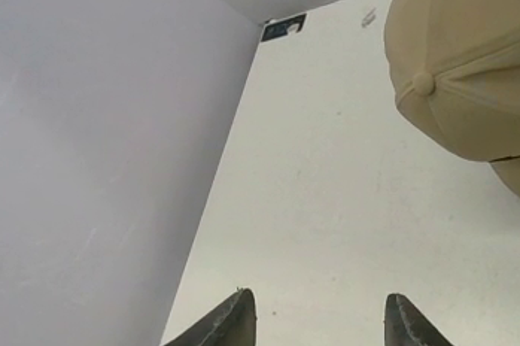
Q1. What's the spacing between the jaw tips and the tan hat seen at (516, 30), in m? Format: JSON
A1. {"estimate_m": 0.285}

